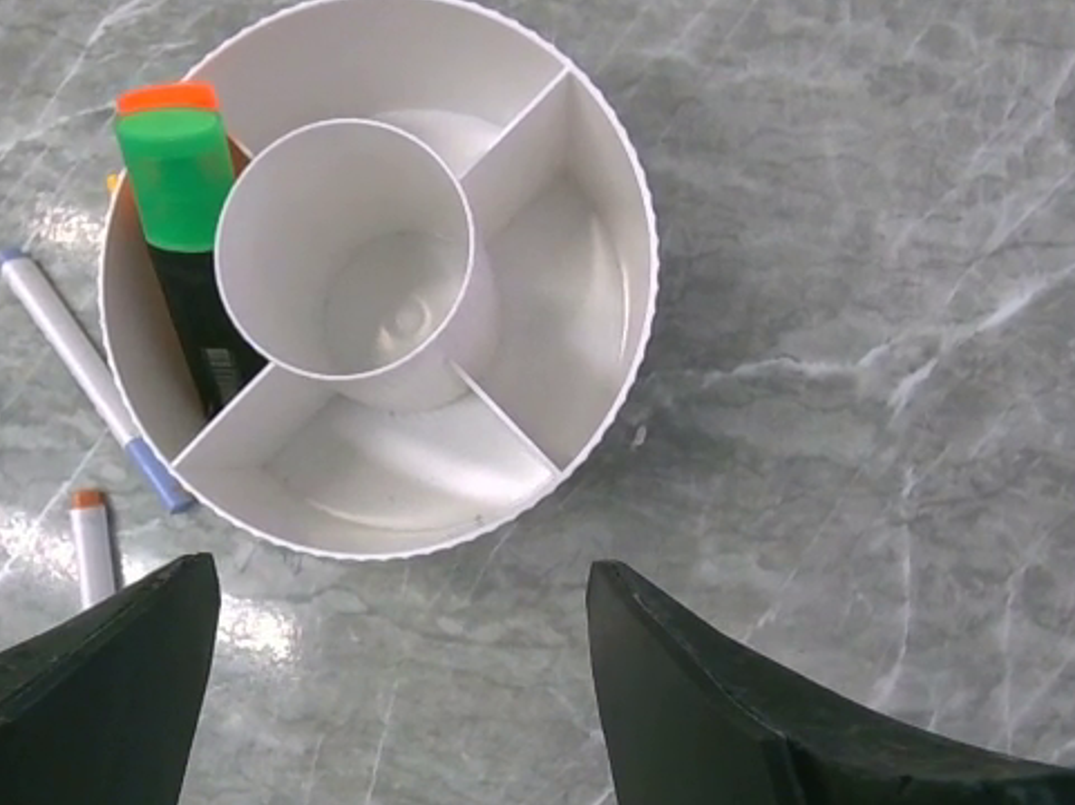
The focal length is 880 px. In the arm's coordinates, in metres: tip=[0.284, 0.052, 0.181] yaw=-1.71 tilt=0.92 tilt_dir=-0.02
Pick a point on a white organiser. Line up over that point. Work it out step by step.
White organiser: at (439, 262)
Where the gripper would land: (457, 551)
Offset right in the picture ≈ -0.015 m
Offset up in the picture ≈ 0.093 m
Picture right, in the arm's axes = (cos(yaw), sin(yaw)) = (cos(-1.71), sin(-1.71)) = (-0.139, -0.990)
Picture up, in the arm's axes = (-sin(yaw), cos(yaw)) = (0.990, -0.139)
Move = offset right · picture right + offset up · picture up = -0.015 · (-0.139, -0.990) + 0.093 · (0.990, -0.139) = (0.094, 0.002) m
Goal = tip + move = (0.284, 0.052) + (0.094, 0.002) = (0.378, 0.054) m
Distance to move = √(0.094² + 0.002²) = 0.094 m
Lined up to begin with (within 0.02 m)? 0.094 ≥ 0.02, so no
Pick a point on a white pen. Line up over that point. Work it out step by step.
White pen: at (21, 271)
Where the gripper would land: (457, 551)
Offset right in the picture ≈ -0.180 m
Offset up in the picture ≈ 0.101 m
Picture right, in the arm's axes = (cos(yaw), sin(yaw)) = (cos(-1.71), sin(-1.71)) = (-0.139, -0.990)
Picture up, in the arm's axes = (-sin(yaw), cos(yaw)) = (0.990, -0.139)
Move = offset right · picture right + offset up · picture up = -0.180 · (-0.139, -0.990) + 0.101 · (0.990, -0.139) = (0.125, 0.164) m
Goal = tip + move = (0.284, 0.052) + (0.125, 0.164) = (0.409, 0.216) m
Distance to move = √(0.125² + 0.164²) = 0.206 m
Lined up to begin with (within 0.02 m)? 0.206 ≥ 0.02, so no
